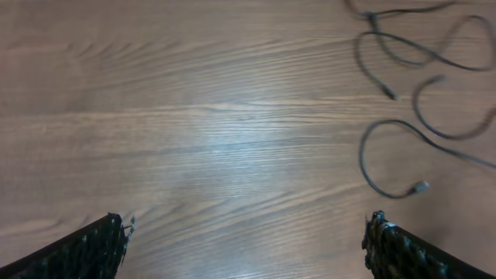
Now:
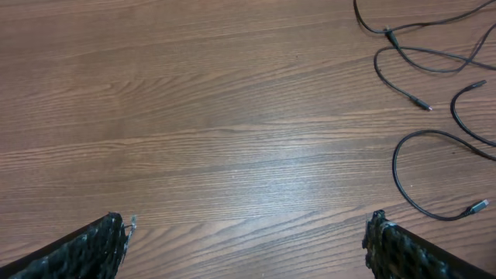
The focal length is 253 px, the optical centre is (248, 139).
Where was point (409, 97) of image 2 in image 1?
[381, 85]
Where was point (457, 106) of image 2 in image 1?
[420, 98]
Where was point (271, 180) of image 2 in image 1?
[251, 162]
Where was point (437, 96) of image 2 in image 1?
[404, 87]
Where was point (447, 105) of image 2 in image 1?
[411, 96]
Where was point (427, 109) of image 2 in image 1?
[394, 99]
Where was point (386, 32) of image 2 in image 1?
[370, 15]
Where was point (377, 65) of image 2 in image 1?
[357, 50]
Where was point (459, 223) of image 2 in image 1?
[405, 200]
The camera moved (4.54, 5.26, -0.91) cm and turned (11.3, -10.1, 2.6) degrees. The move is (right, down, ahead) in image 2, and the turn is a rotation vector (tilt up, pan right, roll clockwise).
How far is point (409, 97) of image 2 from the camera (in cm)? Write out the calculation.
Match in image 1: (381, 85)
Lens distortion: small
Without the rotation = (381, 85) rotated by (-11.3, 10.1, -2.6) degrees = (438, 125)
Disparity in x = 438 - 409 = 29 px
Pixels from centre = 438 - 248 = 190 px
Depth = (focal length * move right - pixels from centre * move ahead) / disparity = (253 * 4.54 - 190 * (-0.91)) / 29 = (1148.62 - (-172.9)) / 29 = 1321.52 / 29 = 45.6 cm
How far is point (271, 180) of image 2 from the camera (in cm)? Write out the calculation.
Match in image 1: (251, 162)
Lens distortion: small
Without the rotation = (251, 162) rotated by (-11.3, 10.1, -2.6) degrees = (300, 214)
Disparity in y = 214 - 180 = 34 px
Pixels from centre = 214 - 139 = 75 px
Depth = (focal length * move down - pixels from centre * move ahead) / disparity = (253 * 5.26 - 75 * (-0.91)) / 34 = (1330.78 - (-68.25)) / 34 = 1399.03 / 34 = 41.1 cm
